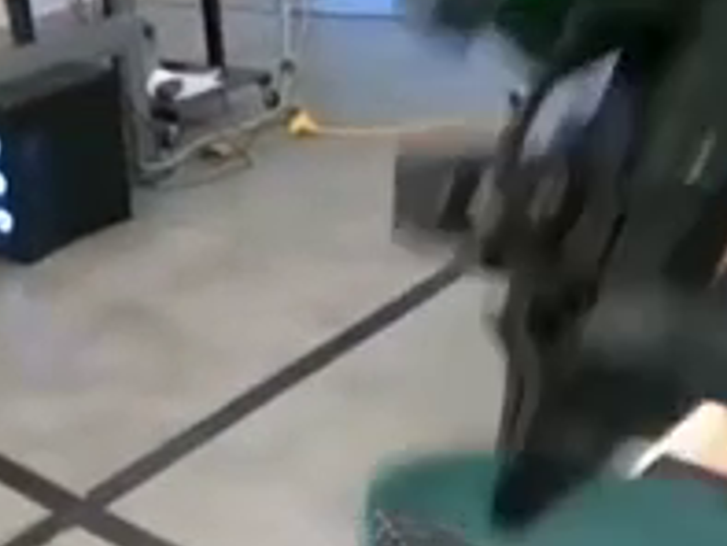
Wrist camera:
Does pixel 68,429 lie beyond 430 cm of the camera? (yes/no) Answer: No.
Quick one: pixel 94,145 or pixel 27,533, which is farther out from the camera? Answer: Pixel 94,145.
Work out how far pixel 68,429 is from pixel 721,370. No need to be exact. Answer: 224 cm.
